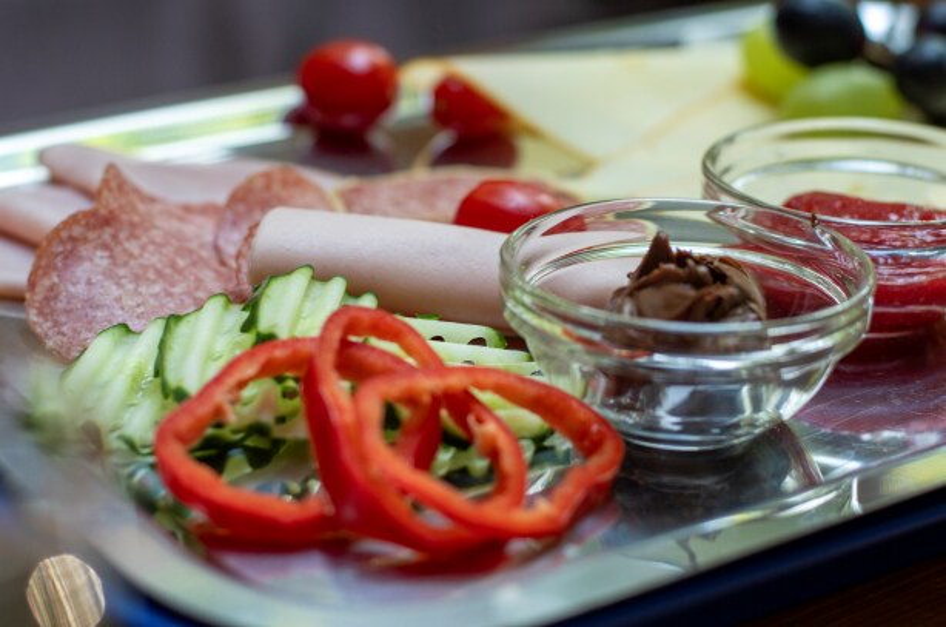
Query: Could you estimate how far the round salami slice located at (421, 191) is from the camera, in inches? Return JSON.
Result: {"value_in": 26.9}
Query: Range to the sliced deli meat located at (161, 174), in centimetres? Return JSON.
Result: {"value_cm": 67.8}
